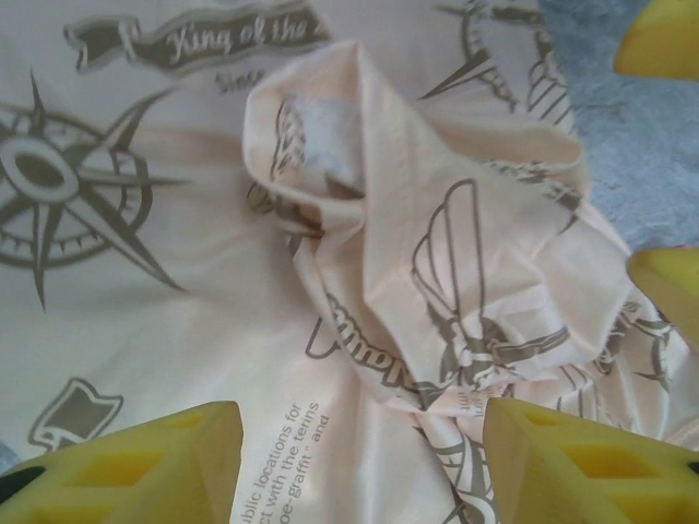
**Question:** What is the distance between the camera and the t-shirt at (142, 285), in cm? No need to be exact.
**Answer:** About 16 cm.

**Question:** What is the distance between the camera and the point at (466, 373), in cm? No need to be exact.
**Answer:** About 17 cm.

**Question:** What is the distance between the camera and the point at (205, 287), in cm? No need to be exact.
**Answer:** About 16 cm.

